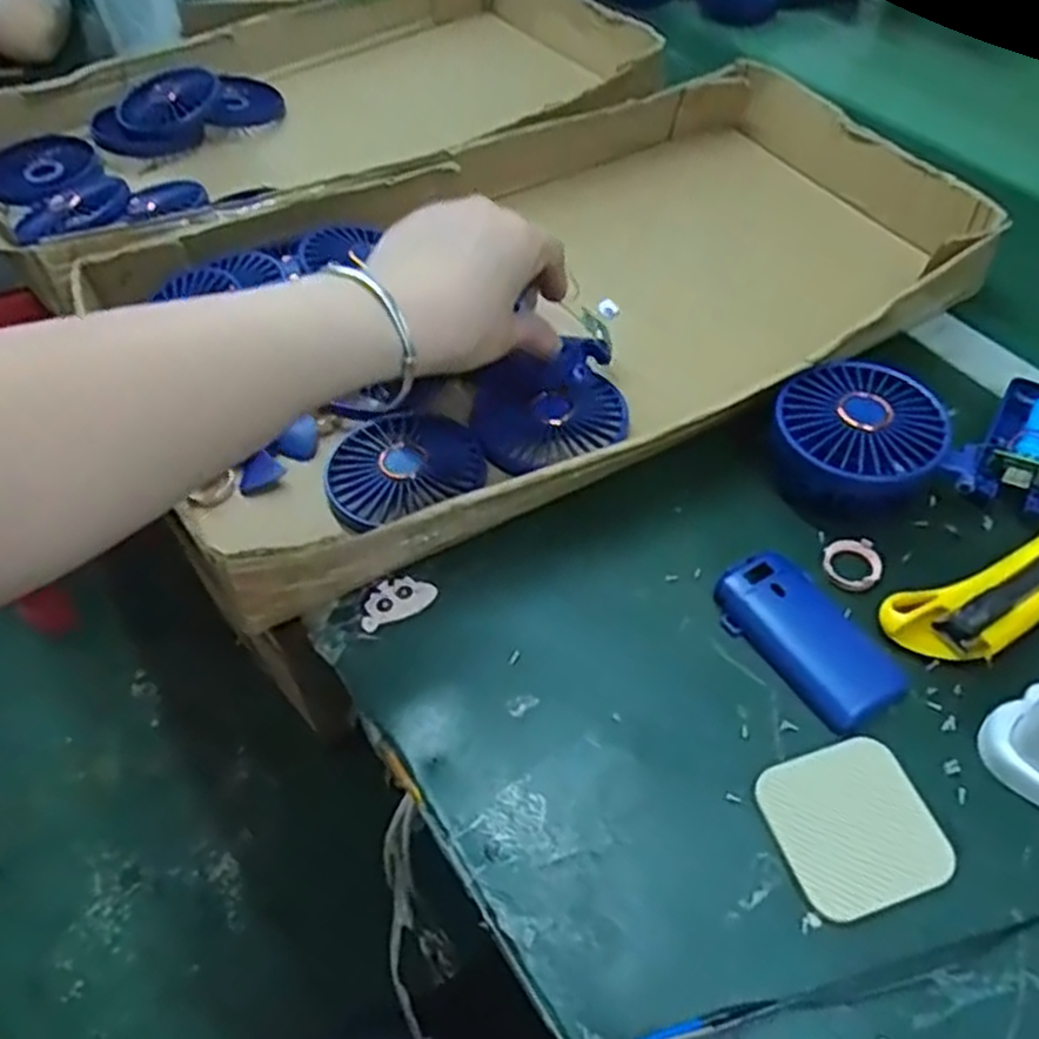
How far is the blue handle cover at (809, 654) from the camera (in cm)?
41.1
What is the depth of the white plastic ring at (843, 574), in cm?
44.1
